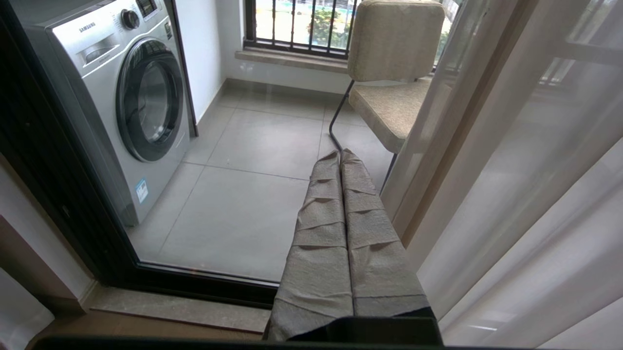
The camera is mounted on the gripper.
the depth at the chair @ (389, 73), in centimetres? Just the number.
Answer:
165.8
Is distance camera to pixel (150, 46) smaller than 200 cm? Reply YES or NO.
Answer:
YES
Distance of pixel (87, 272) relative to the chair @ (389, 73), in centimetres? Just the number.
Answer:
157.7
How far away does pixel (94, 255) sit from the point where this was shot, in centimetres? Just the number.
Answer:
100.4
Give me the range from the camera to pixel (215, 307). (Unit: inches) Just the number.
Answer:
42.5
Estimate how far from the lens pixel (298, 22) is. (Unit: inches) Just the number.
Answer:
76.1
